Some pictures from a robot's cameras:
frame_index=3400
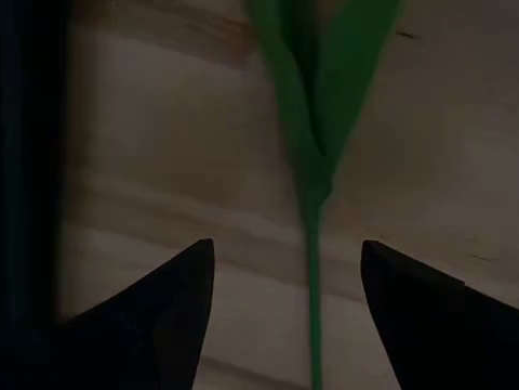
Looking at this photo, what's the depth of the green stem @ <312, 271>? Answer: approx. 13.7 cm
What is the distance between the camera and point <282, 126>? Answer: approx. 11.7 cm
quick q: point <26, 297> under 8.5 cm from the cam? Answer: nope
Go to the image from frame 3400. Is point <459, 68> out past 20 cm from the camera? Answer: nope
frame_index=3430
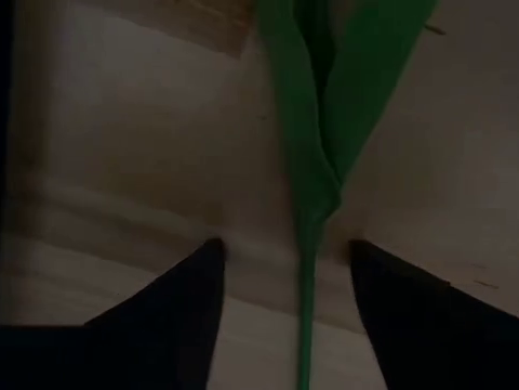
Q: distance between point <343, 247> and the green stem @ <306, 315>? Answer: approx. 2.8 cm
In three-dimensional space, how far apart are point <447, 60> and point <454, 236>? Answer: approx. 5.4 cm
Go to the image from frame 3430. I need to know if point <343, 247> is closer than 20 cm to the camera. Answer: yep
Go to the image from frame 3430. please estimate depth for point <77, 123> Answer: approx. 9.6 cm
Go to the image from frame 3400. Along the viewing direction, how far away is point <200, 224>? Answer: approx. 13.3 cm
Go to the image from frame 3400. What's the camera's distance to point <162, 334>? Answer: approx. 6.3 cm
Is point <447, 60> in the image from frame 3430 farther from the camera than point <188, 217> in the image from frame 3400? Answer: nope
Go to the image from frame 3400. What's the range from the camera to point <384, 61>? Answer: approx. 10.7 cm
